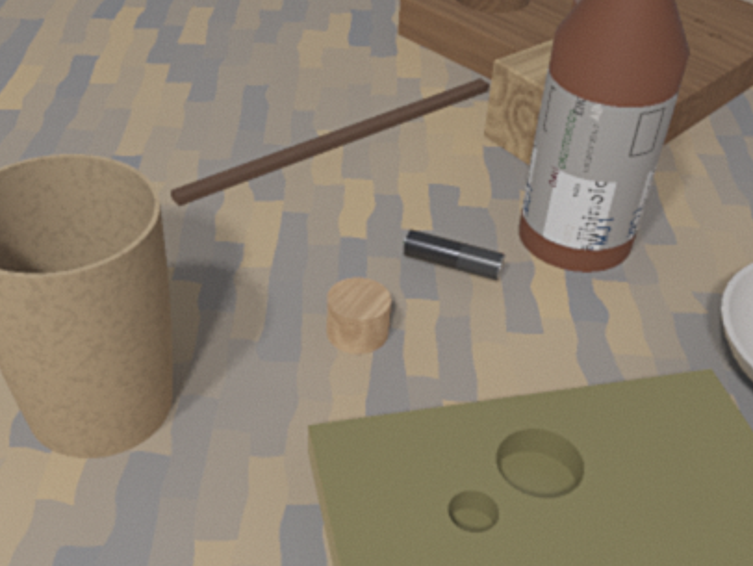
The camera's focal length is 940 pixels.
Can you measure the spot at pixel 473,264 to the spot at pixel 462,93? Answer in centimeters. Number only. 18
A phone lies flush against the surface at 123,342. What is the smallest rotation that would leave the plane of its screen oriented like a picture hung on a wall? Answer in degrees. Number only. 3
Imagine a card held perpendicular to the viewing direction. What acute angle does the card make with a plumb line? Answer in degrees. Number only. 40
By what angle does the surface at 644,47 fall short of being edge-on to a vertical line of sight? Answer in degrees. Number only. 29
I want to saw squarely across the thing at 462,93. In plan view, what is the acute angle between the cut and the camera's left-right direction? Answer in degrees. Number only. 50
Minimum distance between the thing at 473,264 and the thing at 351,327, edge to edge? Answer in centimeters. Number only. 4
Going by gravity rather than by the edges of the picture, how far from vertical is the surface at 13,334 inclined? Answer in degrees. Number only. 2
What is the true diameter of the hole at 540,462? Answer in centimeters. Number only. 3
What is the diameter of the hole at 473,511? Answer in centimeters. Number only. 2
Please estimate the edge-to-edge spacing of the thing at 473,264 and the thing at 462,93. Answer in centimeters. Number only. 10
